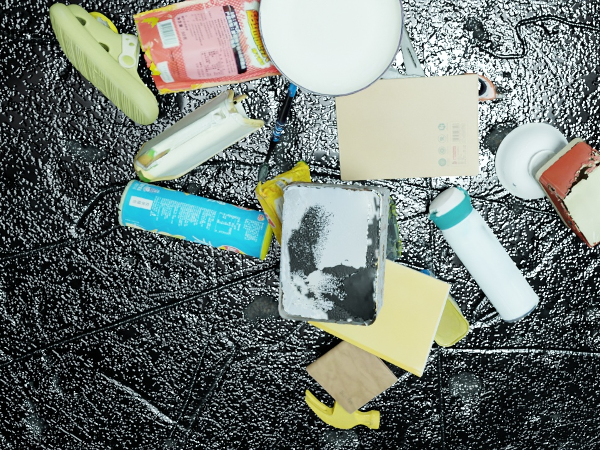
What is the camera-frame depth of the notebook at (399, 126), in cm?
84.2
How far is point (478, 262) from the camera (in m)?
0.846
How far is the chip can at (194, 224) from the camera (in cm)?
84.2
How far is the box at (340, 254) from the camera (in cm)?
79.0
